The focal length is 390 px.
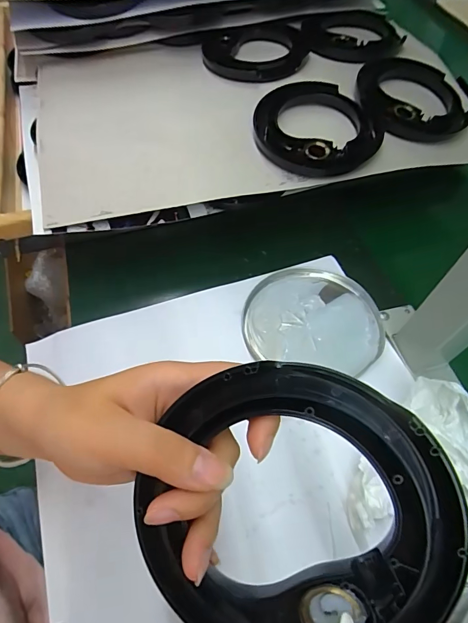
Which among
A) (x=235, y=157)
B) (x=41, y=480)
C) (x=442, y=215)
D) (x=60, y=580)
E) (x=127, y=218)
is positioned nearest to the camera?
(x=60, y=580)

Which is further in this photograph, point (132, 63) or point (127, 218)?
point (132, 63)

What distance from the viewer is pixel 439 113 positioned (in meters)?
0.464

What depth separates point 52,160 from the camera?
412 millimetres

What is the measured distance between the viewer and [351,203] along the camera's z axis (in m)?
0.510

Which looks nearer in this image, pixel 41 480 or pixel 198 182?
pixel 41 480

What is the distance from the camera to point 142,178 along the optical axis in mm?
387

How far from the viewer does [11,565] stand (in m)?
0.307

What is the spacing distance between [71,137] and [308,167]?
0.256 meters

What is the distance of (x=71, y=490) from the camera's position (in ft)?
0.966

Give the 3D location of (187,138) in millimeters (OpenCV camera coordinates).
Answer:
(-50, -184, 422)

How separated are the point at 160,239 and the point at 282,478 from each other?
299 millimetres

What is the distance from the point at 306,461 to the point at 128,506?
147mm

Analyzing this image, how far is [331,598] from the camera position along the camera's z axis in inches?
6.25

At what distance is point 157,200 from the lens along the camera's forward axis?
0.372m

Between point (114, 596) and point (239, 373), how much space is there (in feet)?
0.728

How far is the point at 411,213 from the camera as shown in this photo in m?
0.570

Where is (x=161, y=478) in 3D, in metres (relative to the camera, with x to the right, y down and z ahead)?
(-0.031, 0.070, 0.158)

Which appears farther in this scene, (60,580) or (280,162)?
(280,162)

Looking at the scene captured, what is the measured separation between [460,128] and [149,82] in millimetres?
368

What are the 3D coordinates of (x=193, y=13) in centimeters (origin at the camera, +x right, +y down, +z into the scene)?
(-5.3, -37.7, 50.9)

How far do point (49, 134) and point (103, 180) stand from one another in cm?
10.4

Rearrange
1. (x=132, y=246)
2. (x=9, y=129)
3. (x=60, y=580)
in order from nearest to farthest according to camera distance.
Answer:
(x=60, y=580) < (x=132, y=246) < (x=9, y=129)
